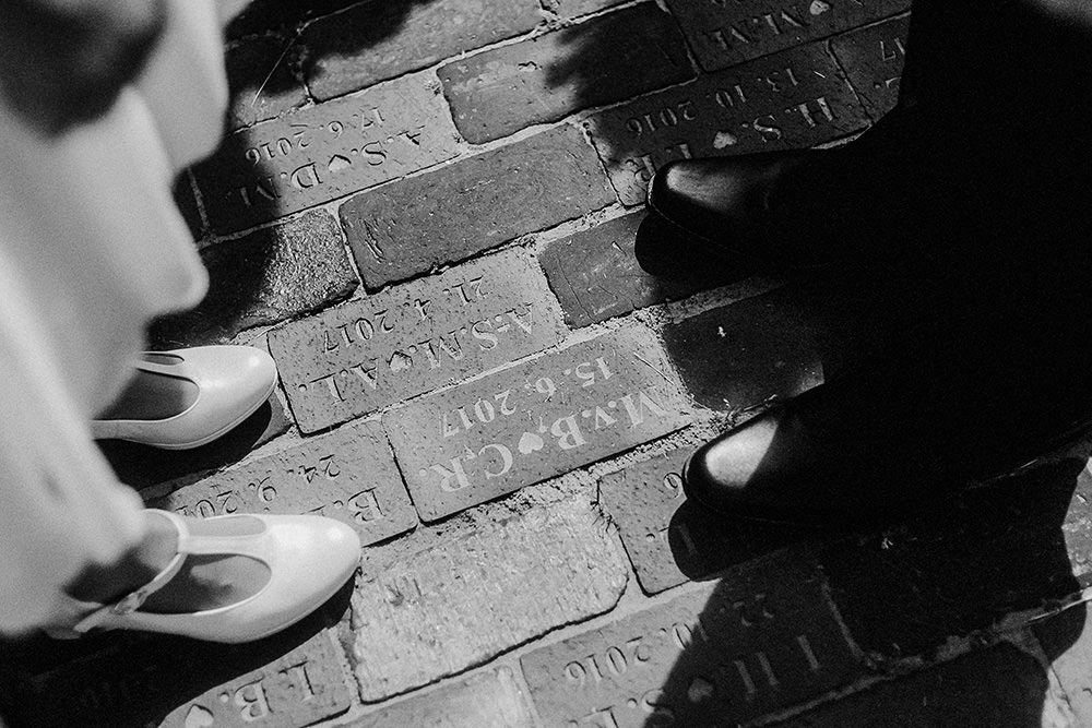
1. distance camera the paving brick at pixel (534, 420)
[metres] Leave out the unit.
1.054
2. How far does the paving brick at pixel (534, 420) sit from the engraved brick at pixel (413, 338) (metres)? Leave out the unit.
0.116
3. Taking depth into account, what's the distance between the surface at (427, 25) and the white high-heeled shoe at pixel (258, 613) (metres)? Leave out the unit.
0.542
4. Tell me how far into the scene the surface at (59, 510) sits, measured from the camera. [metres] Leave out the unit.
0.802
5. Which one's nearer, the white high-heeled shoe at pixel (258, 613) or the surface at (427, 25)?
white high-heeled shoe at pixel (258, 613)
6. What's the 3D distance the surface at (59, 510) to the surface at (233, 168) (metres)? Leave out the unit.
0.444
